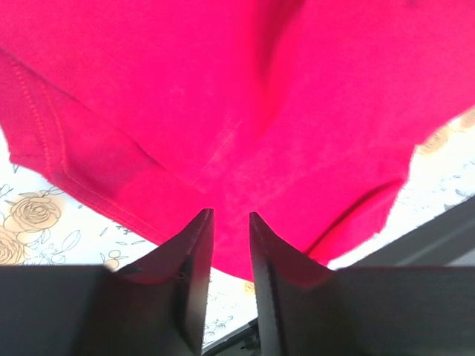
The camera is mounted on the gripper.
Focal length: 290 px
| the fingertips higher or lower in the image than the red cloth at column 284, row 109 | Lower |
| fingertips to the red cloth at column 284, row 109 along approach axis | 3.3 inches |
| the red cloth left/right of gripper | Right |
